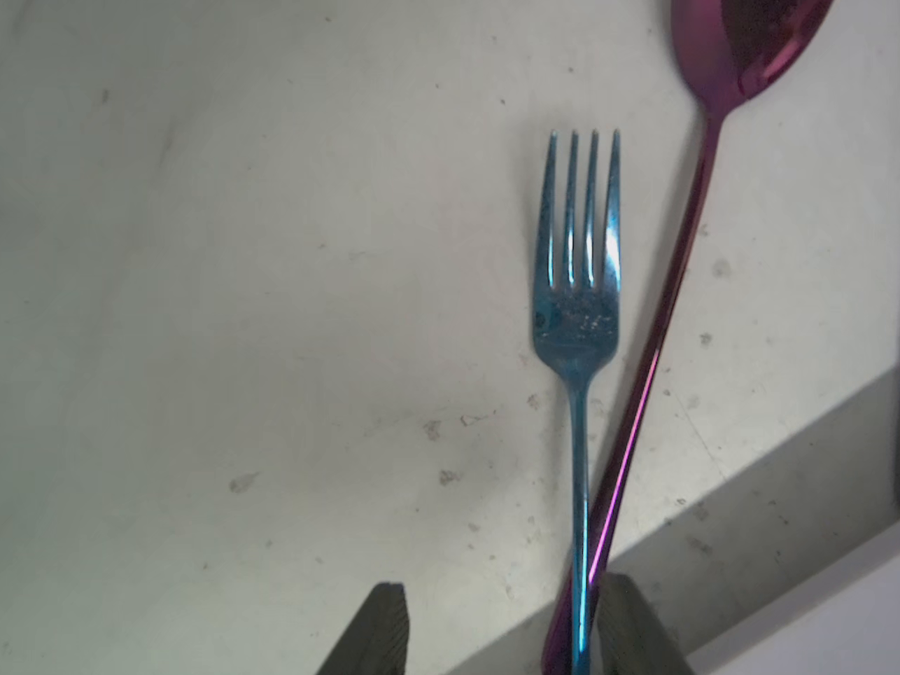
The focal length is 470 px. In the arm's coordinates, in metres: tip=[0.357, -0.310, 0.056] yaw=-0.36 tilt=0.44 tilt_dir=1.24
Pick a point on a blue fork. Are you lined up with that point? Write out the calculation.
Blue fork: pixel (576, 302)
Where the gripper would land: (471, 515)
Offset right in the picture ≈ 0.028 m
Offset up in the picture ≈ 0.056 m
Picture right, in the arm's axes = (cos(yaw), sin(yaw)) = (cos(-0.36), sin(-0.36)) = (0.936, -0.352)
Picture up, in the arm's axes = (-sin(yaw), cos(yaw)) = (0.352, 0.936)
Move = offset right × picture right + offset up × picture up = 0.028 × (0.936, -0.352) + 0.056 × (0.352, 0.936) = (0.046, 0.043) m
Goal = tip + move = (0.357, -0.310) + (0.046, 0.043) = (0.403, -0.267) m
Length of the move = √(0.046² + 0.043²) = 0.063 m
Lined up (within 0.02 m)? 0.063 ≥ 0.02, so no
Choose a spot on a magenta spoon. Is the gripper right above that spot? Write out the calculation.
Magenta spoon: pixel (764, 5)
Where the gripper would land: (471, 515)
Offset right in the picture ≈ 0.073 m
Offset up in the picture ≈ 0.124 m
Picture right, in the arm's axes = (cos(yaw), sin(yaw)) = (cos(-0.36), sin(-0.36)) = (0.936, -0.352)
Picture up, in the arm's axes = (-sin(yaw), cos(yaw)) = (0.352, 0.936)
Move = offset right × picture right + offset up × picture up = 0.073 × (0.936, -0.352) + 0.124 × (0.352, 0.936) = (0.112, 0.090) m
Goal = tip + move = (0.357, -0.310) + (0.112, 0.090) = (0.469, -0.220) m
Length of the move = √(0.112² + 0.090²) = 0.144 m
Lined up (within 0.02 m)? 0.144 ≥ 0.02, so no
